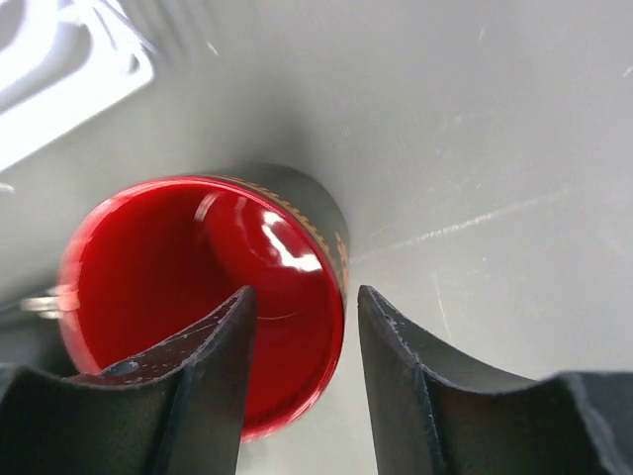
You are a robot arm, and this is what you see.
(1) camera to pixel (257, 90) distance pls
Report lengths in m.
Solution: 0.223
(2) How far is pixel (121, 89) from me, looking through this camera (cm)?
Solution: 23.0
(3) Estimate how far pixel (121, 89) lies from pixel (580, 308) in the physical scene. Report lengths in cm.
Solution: 30.7
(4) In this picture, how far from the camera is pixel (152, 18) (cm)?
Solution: 21.8
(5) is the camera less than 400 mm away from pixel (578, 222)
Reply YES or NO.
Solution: YES.
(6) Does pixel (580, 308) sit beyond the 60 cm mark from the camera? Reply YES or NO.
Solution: NO.
